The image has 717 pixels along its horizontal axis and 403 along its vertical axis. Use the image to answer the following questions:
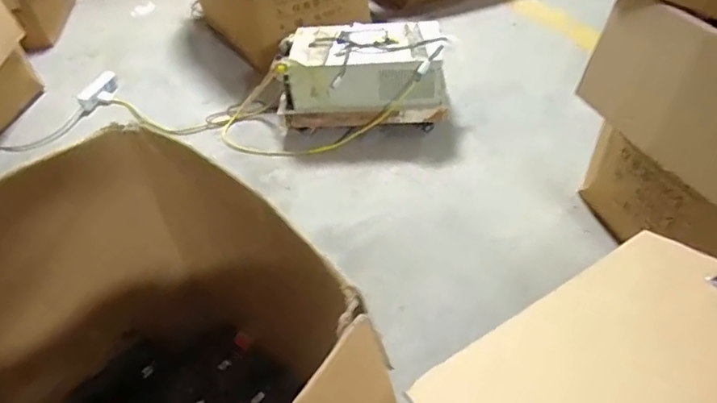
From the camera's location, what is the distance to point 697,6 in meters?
0.840

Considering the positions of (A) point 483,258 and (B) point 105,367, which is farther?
(A) point 483,258

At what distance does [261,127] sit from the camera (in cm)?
160.1

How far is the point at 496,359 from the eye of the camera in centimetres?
60.8

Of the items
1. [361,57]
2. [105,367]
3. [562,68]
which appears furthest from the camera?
[562,68]

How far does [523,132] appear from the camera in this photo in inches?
56.40

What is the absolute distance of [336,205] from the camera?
51.63 inches

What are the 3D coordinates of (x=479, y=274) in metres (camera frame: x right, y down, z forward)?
(0.258, 0.156, 1.152)

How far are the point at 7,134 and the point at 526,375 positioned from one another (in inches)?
70.75

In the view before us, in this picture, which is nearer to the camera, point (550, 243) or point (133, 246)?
point (133, 246)

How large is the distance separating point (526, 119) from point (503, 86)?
0.560 feet

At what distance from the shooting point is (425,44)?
4.682ft

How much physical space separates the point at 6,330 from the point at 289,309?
1.547 feet

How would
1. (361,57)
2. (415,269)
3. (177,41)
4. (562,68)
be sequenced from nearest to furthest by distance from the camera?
(415,269) → (361,57) → (562,68) → (177,41)

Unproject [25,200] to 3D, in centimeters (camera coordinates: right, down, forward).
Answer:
(-41.9, -0.2, 67.7)

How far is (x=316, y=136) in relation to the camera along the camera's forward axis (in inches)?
60.67

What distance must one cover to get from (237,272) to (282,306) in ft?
0.420

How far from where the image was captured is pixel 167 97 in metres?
1.731

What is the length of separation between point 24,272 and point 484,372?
617mm

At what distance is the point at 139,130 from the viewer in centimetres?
71.6

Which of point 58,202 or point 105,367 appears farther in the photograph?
point 105,367

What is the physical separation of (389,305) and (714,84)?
67.2 centimetres

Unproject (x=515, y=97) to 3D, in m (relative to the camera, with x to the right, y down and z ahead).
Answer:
(0.450, -0.300, 1.542)
